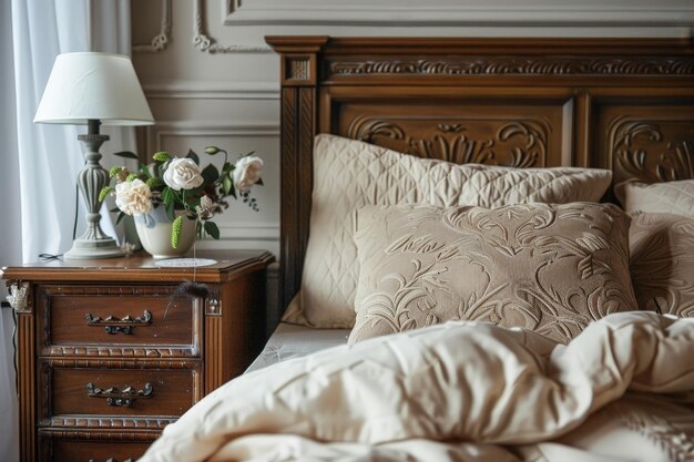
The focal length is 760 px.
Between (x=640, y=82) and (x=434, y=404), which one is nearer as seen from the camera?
(x=434, y=404)

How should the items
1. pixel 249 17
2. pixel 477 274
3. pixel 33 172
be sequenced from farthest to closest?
pixel 249 17 → pixel 33 172 → pixel 477 274

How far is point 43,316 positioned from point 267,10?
1.25 metres

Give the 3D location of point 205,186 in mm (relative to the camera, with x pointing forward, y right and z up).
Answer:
(2141, -399, 125)

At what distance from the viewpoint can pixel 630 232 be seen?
2029 mm

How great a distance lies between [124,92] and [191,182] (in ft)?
1.12

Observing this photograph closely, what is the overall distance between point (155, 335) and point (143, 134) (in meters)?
0.93

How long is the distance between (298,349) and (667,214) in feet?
3.42

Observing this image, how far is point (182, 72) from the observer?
102 inches

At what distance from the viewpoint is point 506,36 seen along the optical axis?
2.53 metres

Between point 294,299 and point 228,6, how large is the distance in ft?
3.38

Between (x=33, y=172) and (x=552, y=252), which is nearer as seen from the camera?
(x=552, y=252)

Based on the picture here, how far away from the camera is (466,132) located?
95.7 inches

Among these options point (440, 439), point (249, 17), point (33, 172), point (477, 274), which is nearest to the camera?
point (440, 439)

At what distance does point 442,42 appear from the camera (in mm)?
2389

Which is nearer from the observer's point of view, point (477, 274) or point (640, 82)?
point (477, 274)

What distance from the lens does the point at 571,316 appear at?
64.1 inches

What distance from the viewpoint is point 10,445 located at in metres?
2.10

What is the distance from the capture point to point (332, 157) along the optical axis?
2303 millimetres

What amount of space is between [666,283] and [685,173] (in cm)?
69

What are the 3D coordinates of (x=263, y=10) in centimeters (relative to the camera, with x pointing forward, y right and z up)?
(254, -28, 74)

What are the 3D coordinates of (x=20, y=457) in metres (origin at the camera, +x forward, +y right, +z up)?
(1.91, -0.82, -0.57)

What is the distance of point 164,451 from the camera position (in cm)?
94
